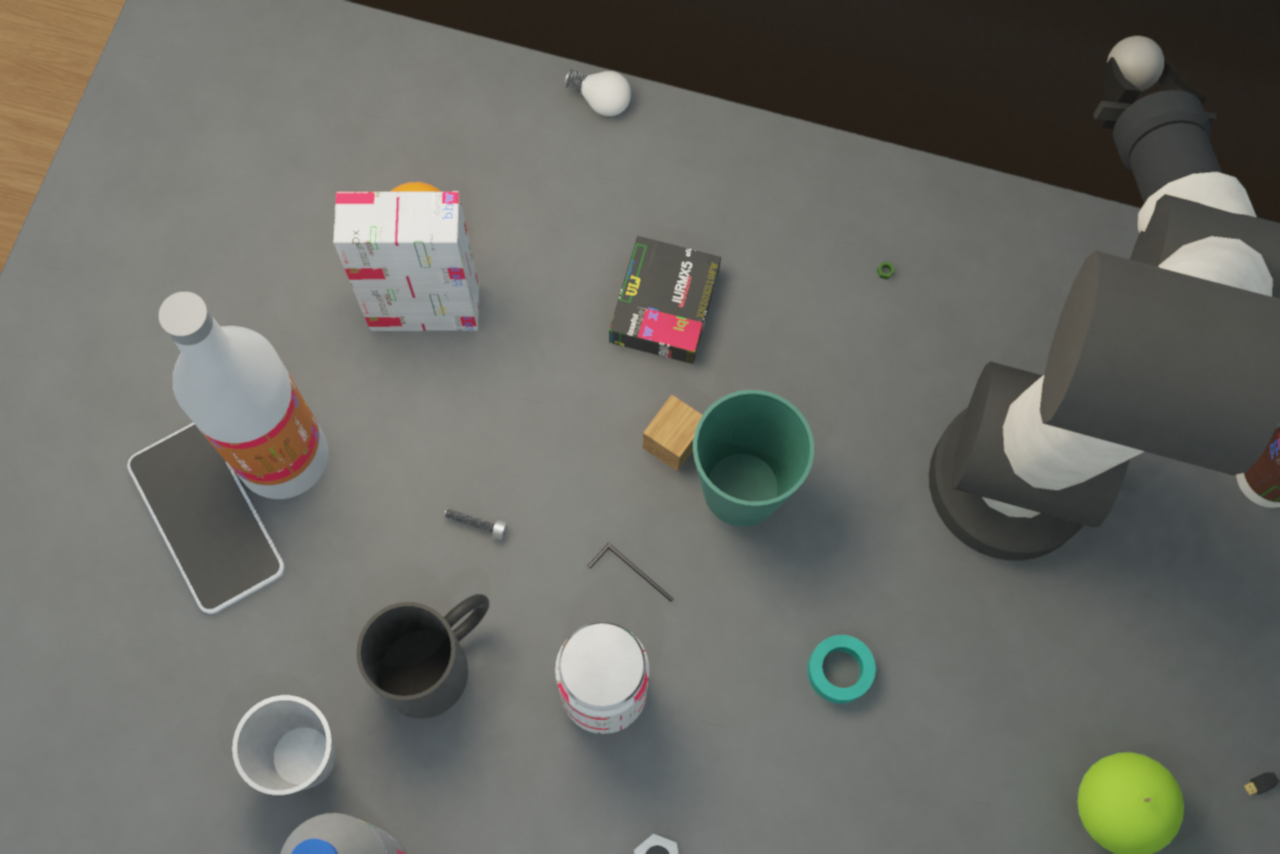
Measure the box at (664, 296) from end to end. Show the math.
Actual span ≈ 9.4 cm
Opposite edges: (649, 352), (679, 246)
Span in pixels = sqrt((679 - 649)^2 + (352 - 246)^2) = 110 px
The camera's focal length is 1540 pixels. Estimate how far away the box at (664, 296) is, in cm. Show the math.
Depth = focal length * actual span / span in pixels = 1540 * 9.4 / 110 = 131.6 cm
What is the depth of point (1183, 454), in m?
0.841
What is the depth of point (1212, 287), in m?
0.834
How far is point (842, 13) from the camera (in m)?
1.410
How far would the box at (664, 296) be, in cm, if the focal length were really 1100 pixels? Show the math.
Depth = focal length * actual span / span in pixels = 1100 * 9.4 / 110 = 94.0 cm
